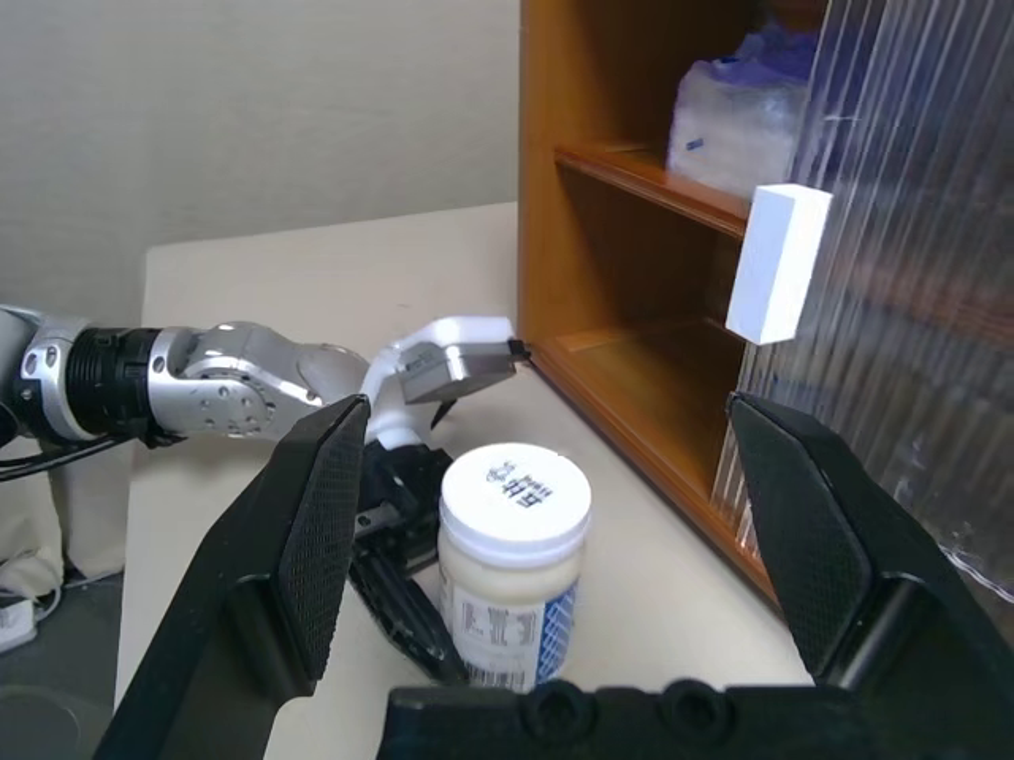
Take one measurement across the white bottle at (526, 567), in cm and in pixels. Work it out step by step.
Physical span ≈ 4.9 cm
Opposite edges: (441, 560), (578, 572)
Span in the image = sqrt((578 - 441)^2 + (572 - 560)^2) = 138 px
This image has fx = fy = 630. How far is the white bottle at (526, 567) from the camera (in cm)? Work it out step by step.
Depth = focal length * physical span / span in the image = 630 * 4.9 / 138 = 22.4 cm
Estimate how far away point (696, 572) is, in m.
0.314
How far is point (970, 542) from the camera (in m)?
0.215
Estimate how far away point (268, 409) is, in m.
0.315
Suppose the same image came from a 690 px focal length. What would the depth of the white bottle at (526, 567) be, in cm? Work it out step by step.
Depth = focal length * physical span / span in the image = 690 * 4.9 / 138 = 24.5 cm
